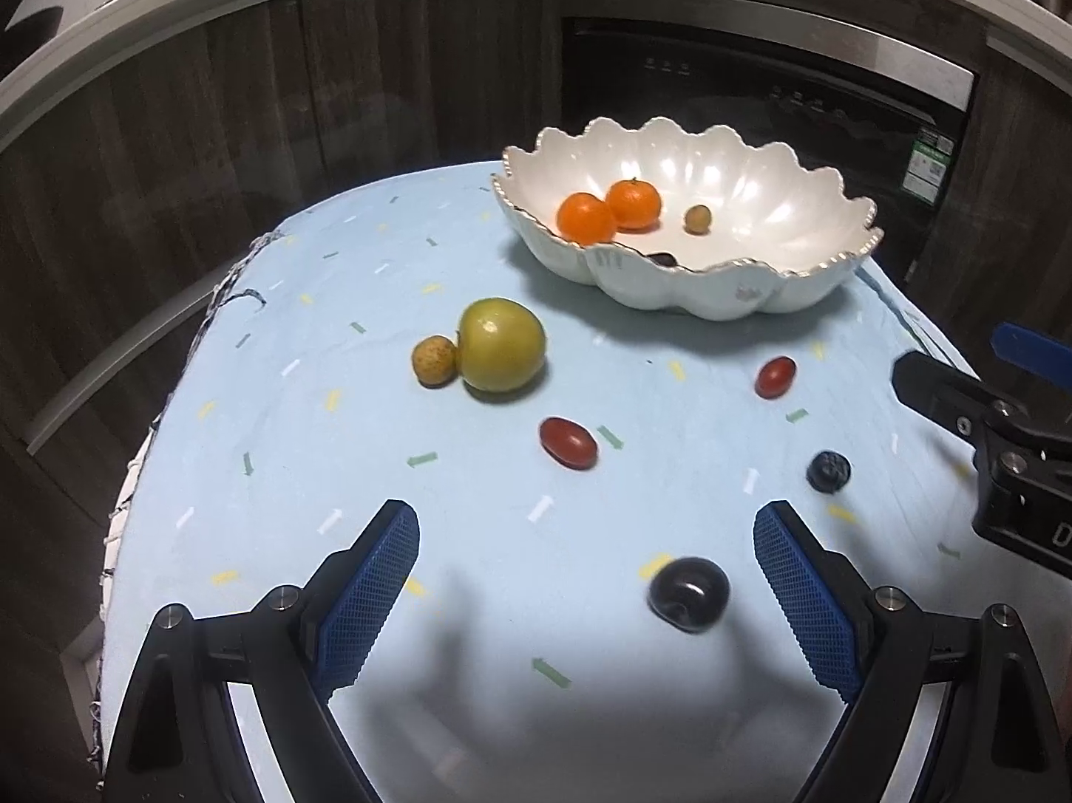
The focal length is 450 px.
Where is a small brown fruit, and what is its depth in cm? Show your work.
Location: (435, 361)
Edge pixels: (433, 335), (435, 388)
Size in the image = sqrt((435 - 433)^2 + (388 - 335)^2) = 53 px
True size: about 2.8 cm
Distance from the camera = focal length * true size / size in the image = 450 * 2.8 / 53 = 23.8 cm
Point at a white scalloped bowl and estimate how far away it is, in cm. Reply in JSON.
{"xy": [783, 210], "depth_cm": 35.0}
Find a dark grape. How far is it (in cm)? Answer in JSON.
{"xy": [690, 594], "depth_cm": 14.0}
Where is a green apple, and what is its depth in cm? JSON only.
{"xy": [501, 354], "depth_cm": 20.8}
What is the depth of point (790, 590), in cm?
8.5
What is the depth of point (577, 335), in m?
0.266
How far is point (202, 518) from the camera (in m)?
0.163
